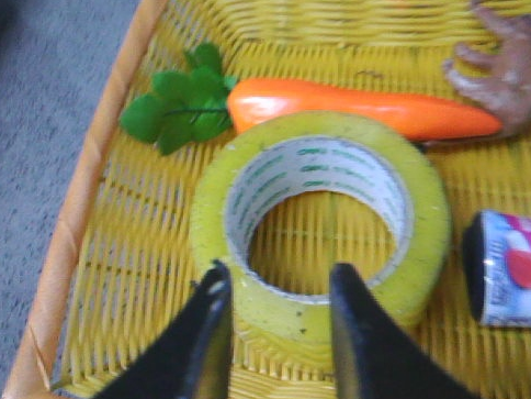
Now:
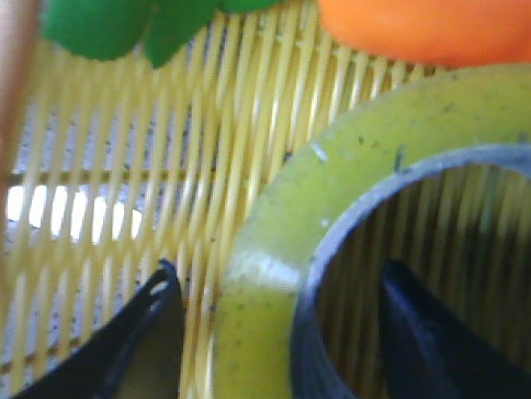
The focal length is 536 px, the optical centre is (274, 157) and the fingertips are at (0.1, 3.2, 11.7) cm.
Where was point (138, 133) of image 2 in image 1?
[154, 183]
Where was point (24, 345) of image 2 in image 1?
[97, 257]
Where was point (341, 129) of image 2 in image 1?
[239, 140]
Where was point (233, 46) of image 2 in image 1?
[199, 157]
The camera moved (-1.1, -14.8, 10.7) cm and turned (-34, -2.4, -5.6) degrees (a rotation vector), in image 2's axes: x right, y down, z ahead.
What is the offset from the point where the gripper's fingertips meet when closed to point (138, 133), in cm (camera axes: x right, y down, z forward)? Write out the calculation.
Same point in image 1: (154, 183)
Lens distortion: small
Corrected for the turn = (154, 183) rotated by (34, 2.4, 5.6) degrees = (175, -180)
Parallax in y = -180 - 133 = -313 px
Pixels from centre = -180 - 157 = -337 px
Depth = (focal length × move down - pixels from centre × move ahead) / parallax = (536 × (-14.8) - (-337) × 10.7) / (-313) = (-7932.8 - (-3605.9)) / (-313) = -4326.9 / (-313) = 13.8 cm
Right of the camera = (x - centre x) × depth / focal length = (138 - 274) × 13.8 / 536 = -3.5 cm
Down from the camera = (y - centre y) × depth / focal length = (133 - 157) × 13.8 / 536 = -0.6 cm
From the fingertips = (right, down, depth) - fingertips = (-3.5, -0.6, 13.8) - (0.1, 3.2, 11.7) = (-3.6, -3.8, 2.1) cm
Between the fingers? no
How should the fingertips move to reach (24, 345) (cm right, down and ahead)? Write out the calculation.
Same point in image 1: (97, 257)
Lens distortion: small
Corrected for the turn = (97, 257) rotated by (34, 2.4, 5.6) degrees = (116, -93)
Parallax in y = -93 - 345 = -438 px
Pixels from centre = -93 - 157 = -250 px
Depth = (focal length × move down - pixels from centre × move ahead) / parallax = (536 × (-14.8) - (-250) × 10.7) / (-438) = (-7932.8 - (-2675)) / (-438) = -5257.8 / (-438) = 12.0 cm
Right of the camera = (x - centre x) × depth / focal length = (24 - 274) × 12.0 / 536 = -5.6 cm
Down from the camera = (y - centre y) × depth / focal length = (345 - 157) × 12.0 / 536 = 4.2 cm
From the fingertips = (right, down, depth) - fingertips = (-5.6, 4.2, 12.0) - (0.1, 3.2, 11.7) = (-5.7, 1.0, 0.3) cm
Between the fingers? no
